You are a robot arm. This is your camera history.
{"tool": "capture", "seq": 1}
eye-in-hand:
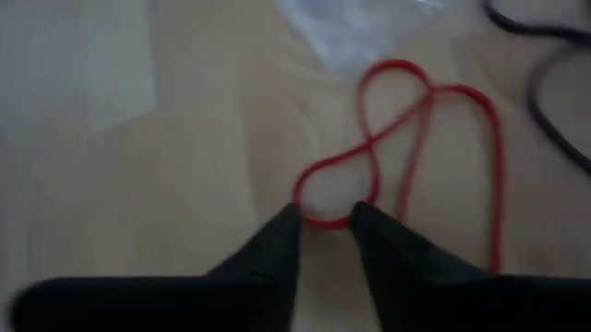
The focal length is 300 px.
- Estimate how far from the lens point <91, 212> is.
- The depth is 11.4 centimetres.
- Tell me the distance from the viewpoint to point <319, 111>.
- The camera is 9.4 centimetres from point <319, 111>.
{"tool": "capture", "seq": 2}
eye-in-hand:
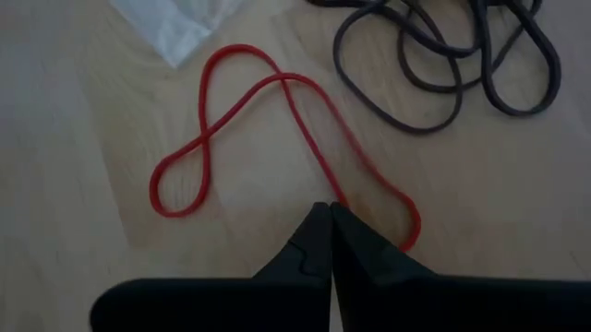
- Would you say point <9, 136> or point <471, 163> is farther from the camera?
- I'd go with point <9, 136>.
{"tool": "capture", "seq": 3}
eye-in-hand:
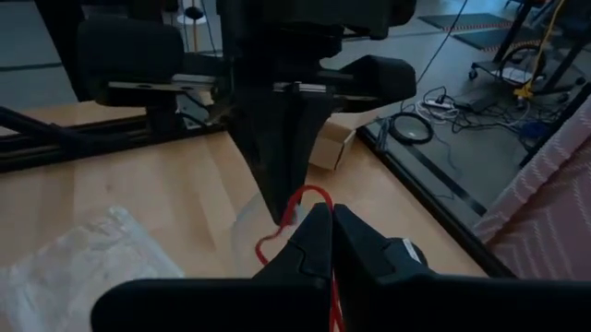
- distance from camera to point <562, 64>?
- Estimated at 225.2 centimetres.
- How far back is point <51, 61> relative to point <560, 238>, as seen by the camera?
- Around 124.1 centimetres, I think.
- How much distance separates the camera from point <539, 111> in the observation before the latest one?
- About 9.8 centimetres.
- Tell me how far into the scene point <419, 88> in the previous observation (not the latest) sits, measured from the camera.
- Point <419, 88> in the previous observation (not the latest) sits about 10.5 centimetres away.
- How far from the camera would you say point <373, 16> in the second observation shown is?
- 10.8 centimetres or so.
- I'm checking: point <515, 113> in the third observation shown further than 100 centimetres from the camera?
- Yes
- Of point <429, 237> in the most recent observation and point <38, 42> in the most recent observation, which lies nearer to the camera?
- Pretty sure it's point <429, 237> in the most recent observation.
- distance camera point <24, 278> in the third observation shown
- Close to 35.5 centimetres.
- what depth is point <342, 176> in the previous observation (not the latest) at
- 10.6 centimetres, roughly.
